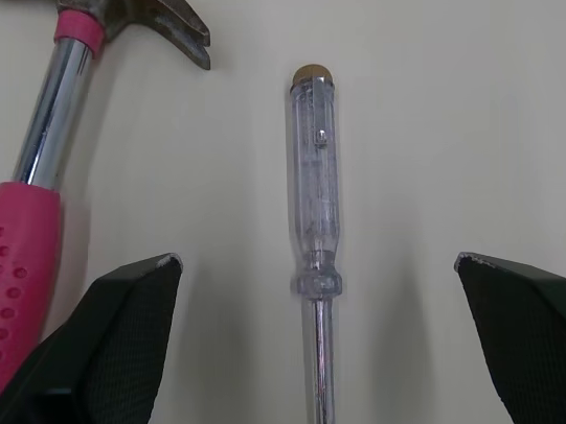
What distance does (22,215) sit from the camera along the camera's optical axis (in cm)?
10.2

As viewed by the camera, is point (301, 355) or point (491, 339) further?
point (301, 355)

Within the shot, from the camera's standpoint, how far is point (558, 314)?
65 millimetres

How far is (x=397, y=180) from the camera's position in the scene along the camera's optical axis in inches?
5.16

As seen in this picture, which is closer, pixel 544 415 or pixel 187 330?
pixel 544 415

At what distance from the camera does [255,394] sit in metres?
0.109

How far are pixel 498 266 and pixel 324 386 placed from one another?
2.26 inches

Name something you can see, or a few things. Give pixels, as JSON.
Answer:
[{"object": "clear screwdriver", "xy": [315, 216]}]

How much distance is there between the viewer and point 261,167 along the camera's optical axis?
12.6 cm

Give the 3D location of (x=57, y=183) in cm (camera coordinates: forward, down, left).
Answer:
(11.4, -0.8, 6.2)

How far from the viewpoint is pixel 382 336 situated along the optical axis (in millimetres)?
117

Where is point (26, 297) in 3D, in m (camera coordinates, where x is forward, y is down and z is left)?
(0.100, 0.021, 0.063)

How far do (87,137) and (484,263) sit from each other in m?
0.111

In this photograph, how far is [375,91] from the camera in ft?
0.455

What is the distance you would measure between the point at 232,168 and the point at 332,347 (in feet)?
0.196

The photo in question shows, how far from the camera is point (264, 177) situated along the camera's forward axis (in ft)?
0.410

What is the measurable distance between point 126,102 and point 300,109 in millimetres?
53

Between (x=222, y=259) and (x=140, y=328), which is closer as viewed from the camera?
(x=140, y=328)
